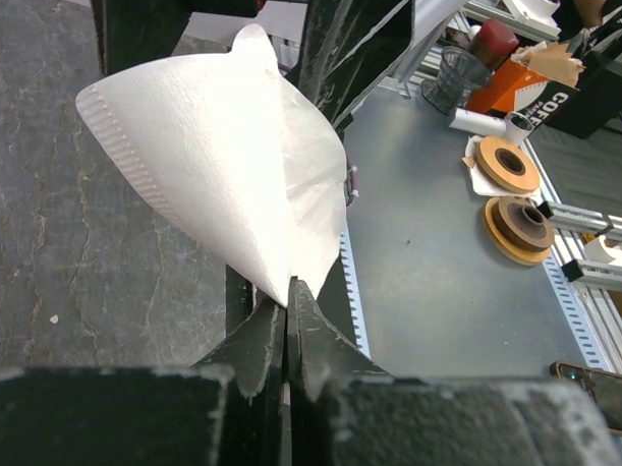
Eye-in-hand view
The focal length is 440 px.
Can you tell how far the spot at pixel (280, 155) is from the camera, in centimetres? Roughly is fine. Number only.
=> 13
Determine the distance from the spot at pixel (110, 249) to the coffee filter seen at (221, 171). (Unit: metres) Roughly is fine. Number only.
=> 0.35
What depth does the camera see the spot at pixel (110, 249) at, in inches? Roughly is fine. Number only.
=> 17
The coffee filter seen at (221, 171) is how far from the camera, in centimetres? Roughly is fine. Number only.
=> 12
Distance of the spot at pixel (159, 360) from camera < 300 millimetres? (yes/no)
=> No.
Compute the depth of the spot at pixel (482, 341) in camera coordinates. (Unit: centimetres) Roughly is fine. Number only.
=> 55
